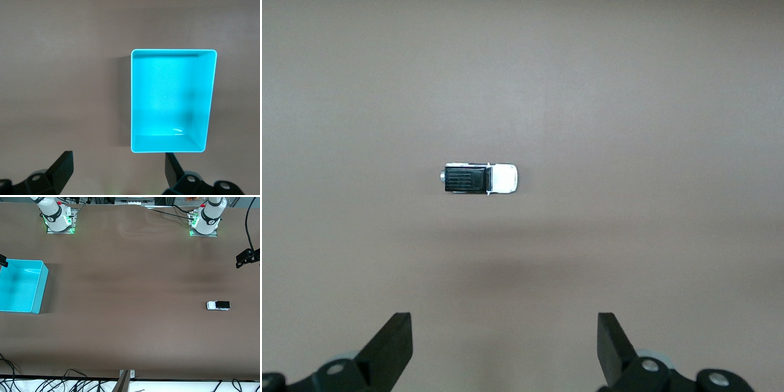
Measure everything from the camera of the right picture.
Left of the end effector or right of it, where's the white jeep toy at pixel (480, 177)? left
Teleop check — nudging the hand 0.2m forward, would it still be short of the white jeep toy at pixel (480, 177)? yep
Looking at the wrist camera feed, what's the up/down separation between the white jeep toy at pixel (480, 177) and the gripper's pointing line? 0.066m up
